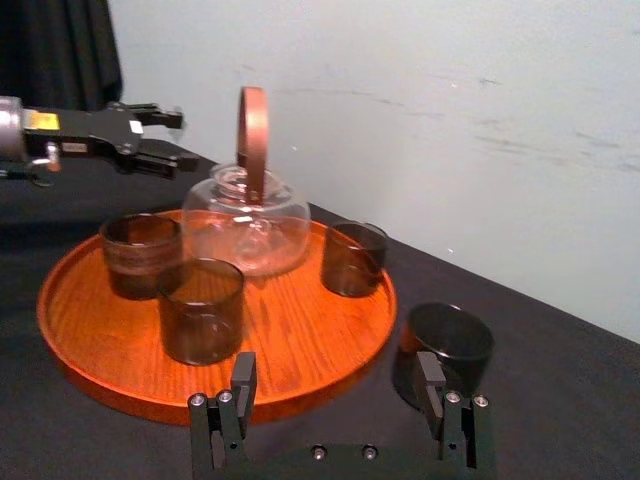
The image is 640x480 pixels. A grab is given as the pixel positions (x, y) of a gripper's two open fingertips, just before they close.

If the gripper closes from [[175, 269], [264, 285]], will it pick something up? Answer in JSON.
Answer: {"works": false, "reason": "misses"}

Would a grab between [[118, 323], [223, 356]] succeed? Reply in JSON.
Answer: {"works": false, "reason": "slips"}

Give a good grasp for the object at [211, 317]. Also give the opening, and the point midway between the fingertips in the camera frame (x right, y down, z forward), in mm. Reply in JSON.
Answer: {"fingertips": [[144, 313], [256, 305]], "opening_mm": 88, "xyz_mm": [-97, 51, 320]}

